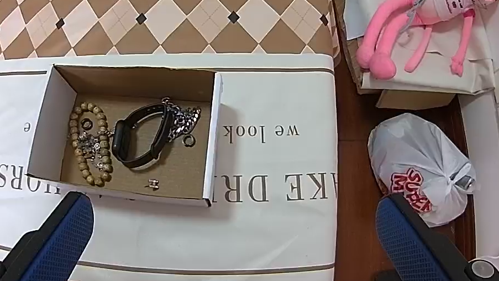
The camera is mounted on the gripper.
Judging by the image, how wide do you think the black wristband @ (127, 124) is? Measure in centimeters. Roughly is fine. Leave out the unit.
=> 7
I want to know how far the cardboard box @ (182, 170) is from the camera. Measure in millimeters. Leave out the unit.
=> 356
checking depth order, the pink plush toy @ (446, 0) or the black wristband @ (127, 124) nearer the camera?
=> black wristband
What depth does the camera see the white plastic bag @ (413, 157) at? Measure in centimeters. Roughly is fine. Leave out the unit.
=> 68
